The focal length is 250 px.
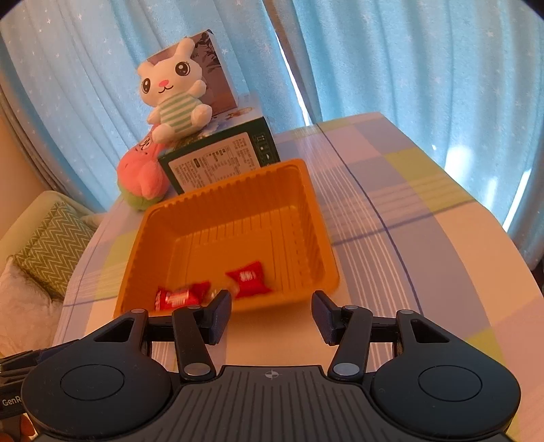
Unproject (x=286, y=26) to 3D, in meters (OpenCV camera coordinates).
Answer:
(0.036, -0.486, 0.446)

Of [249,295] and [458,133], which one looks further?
[458,133]

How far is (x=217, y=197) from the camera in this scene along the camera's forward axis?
378 millimetres

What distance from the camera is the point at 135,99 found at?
663 mm

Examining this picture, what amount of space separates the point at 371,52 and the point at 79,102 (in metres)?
1.068

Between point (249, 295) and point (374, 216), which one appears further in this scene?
point (374, 216)

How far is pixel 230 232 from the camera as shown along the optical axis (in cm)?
39.4

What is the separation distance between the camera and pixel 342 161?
445mm

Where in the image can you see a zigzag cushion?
(51, 248)

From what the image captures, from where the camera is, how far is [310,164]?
0.471 m

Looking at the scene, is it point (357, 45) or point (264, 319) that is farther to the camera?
point (357, 45)

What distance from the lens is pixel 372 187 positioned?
37.3 cm

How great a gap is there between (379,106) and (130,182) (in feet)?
2.163

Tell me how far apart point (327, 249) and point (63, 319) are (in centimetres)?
53.5

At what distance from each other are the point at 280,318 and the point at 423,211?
24.0 centimetres

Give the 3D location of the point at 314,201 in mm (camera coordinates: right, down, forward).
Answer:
(50, -39, 289)

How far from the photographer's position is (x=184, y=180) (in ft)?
1.440

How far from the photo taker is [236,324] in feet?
0.940
